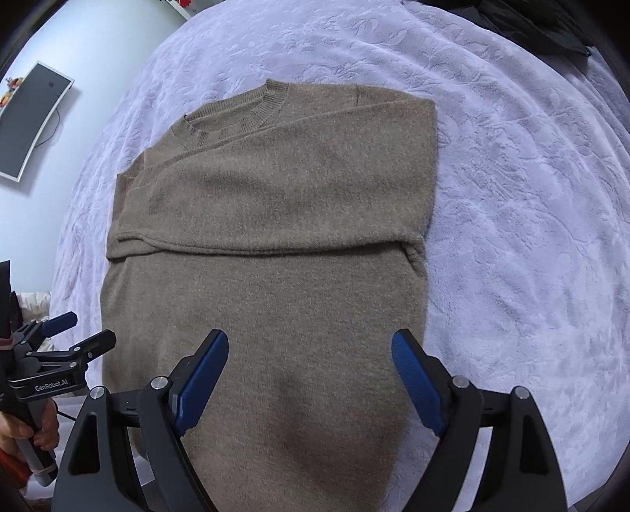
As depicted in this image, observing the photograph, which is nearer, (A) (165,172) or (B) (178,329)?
(B) (178,329)

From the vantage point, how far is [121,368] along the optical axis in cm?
22.9

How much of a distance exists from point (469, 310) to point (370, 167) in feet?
0.411

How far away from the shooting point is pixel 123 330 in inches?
9.33

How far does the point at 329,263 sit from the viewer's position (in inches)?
6.63

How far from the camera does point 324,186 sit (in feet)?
0.593

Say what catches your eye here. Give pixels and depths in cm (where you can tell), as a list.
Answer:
- white embossed bedspread (512, 197): 13.0 cm
- monitor (31, 118)

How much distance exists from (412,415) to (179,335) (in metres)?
0.211

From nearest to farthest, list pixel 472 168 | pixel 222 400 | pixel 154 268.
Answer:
1. pixel 472 168
2. pixel 222 400
3. pixel 154 268

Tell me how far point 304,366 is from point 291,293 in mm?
53

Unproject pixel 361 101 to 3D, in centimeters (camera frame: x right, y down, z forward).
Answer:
(4.8, -15.6, 18.5)

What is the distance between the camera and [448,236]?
147 mm

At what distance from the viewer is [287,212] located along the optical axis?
187mm

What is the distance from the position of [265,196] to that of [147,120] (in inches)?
15.31

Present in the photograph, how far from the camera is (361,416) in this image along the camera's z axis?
0.464 feet

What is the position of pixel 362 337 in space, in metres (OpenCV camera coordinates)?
(0.034, 0.045, 0.152)

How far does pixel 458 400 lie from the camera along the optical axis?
61 millimetres

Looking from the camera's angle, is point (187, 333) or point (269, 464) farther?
point (187, 333)
